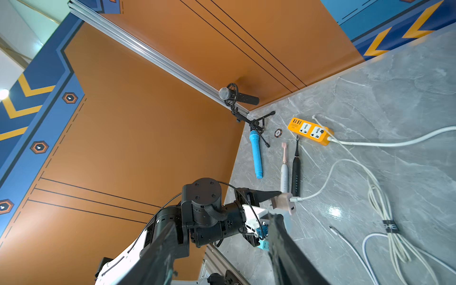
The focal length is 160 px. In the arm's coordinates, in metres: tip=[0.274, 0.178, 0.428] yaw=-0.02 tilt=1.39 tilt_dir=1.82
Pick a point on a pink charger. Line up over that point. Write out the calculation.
Pink charger: at (284, 201)
Where the gripper would land: (435, 284)
Error right in the image ~ -0.122 m
Error up in the image ~ 0.132 m
Image right, in the arm's axes = (cos(yaw), sin(yaw)) = (cos(-0.02), sin(-0.02)) = (1.000, -0.020)
Image up, in the arm's axes = (-sin(yaw), cos(yaw)) = (0.020, 1.000)
Move = error right * image right + error up * image up = -0.122 * (1.000, -0.020) + 0.132 * (0.020, 1.000) = (-0.119, 0.134) m
New position = tip + move = (0.274, 0.178) + (-0.119, 0.134) = (0.155, 0.312) m
Distance to move = sqrt((-0.119)**2 + 0.134**2) = 0.179 m
Lined up before the move (within 0.02 m)? 0.179 >= 0.02, so no
